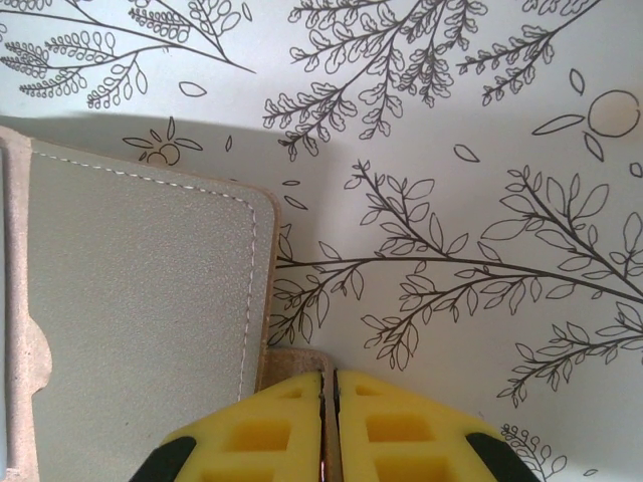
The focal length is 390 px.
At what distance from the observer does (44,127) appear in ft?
0.31

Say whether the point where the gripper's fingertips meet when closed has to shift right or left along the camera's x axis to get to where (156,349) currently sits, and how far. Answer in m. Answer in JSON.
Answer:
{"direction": "left", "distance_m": 0.040}

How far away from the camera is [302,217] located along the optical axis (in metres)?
0.09

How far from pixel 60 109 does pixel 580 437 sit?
0.14m

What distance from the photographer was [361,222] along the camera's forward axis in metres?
0.09

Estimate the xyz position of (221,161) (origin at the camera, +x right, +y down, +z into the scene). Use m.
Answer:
(-0.023, -0.018, 0.089)

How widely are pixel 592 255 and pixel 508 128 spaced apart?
0.103 ft

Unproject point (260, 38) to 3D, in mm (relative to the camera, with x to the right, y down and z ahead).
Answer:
(-14, -43, 83)

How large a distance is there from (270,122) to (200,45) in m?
0.02

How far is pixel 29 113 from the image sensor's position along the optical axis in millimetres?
95

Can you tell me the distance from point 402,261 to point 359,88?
3.8 cm

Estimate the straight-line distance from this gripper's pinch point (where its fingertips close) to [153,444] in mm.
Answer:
47

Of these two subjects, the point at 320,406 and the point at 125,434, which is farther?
the point at 125,434

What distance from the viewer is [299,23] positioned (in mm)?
81

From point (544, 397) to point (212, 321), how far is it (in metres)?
0.08

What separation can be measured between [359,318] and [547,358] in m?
0.04

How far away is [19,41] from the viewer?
9.2cm

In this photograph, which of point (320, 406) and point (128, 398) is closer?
point (320, 406)

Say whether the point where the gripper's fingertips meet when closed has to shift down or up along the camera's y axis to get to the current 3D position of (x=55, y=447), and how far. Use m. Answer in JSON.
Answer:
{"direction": "down", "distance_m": 0.021}

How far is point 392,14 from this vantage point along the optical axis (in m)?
0.08

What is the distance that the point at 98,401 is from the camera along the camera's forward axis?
98 millimetres

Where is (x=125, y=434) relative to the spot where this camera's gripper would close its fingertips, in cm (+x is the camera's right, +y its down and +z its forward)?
(-5.2, 1.4, 0.5)

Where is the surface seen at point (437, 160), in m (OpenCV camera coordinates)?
(0.024, -0.017, 0.081)

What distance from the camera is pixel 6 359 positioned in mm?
106
